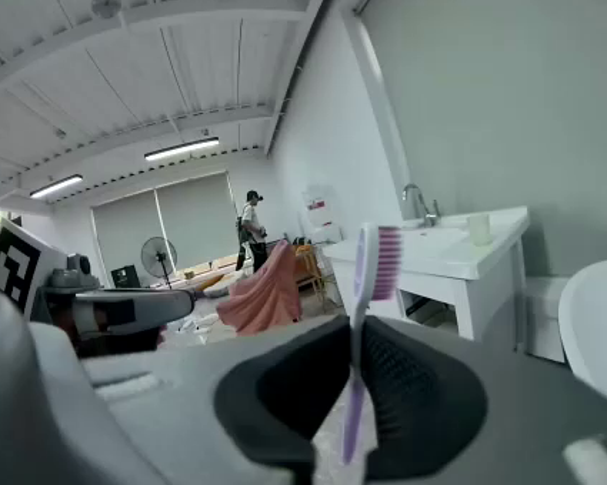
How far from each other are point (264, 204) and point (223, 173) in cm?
119.7

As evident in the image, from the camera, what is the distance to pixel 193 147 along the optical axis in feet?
9.693

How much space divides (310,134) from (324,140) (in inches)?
16.32

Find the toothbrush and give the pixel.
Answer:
[362,294]

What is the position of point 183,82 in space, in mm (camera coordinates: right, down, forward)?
(-1531, -1793, 2084)

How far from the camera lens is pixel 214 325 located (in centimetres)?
280.7

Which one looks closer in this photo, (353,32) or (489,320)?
(489,320)

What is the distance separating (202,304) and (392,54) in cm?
421.1

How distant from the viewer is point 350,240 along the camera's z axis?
1.398 meters

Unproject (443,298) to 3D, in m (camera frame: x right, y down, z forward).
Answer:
(0.417, 0.189, 0.571)

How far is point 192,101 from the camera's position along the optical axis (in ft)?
8.306

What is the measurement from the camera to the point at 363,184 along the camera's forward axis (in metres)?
1.583

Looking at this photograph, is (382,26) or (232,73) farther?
(232,73)

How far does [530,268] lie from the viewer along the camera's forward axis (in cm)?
67.1

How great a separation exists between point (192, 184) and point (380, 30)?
473.2cm

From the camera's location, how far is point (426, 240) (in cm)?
89.8

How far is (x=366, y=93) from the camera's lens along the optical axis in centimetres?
120.1

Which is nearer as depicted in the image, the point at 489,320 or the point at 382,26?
the point at 489,320

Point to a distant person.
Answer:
(250, 221)
